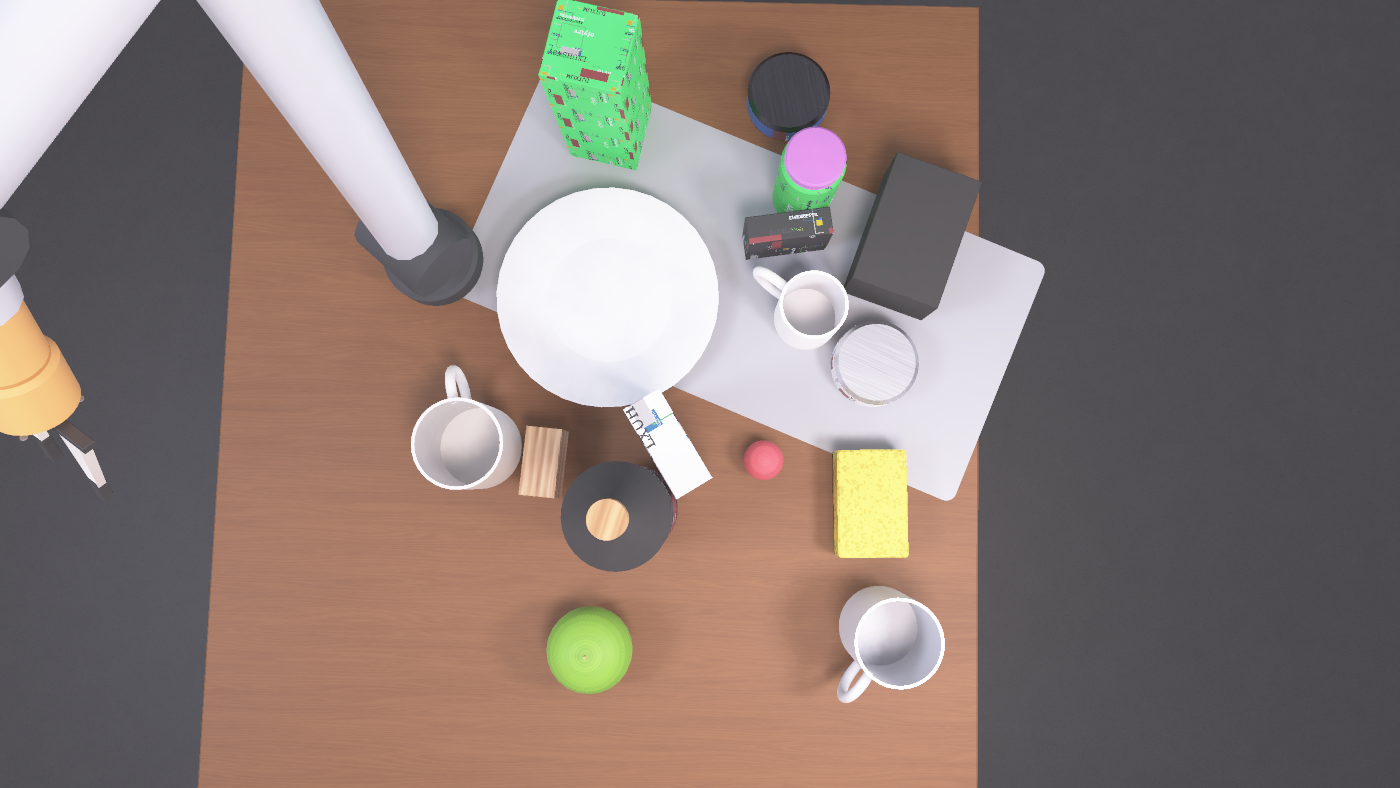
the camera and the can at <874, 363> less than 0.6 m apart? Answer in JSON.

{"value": false}

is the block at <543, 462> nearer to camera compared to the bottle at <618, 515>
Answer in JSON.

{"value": false}

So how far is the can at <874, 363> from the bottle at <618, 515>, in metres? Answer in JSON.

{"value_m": 0.387}

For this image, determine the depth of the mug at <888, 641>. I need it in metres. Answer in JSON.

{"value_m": 1.051}

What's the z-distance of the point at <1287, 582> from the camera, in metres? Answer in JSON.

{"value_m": 1.935}

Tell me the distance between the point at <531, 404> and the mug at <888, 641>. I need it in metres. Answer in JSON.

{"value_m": 0.434}

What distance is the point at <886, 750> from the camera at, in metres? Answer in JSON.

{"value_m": 1.046}

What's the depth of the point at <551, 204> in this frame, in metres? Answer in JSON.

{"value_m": 1.068}

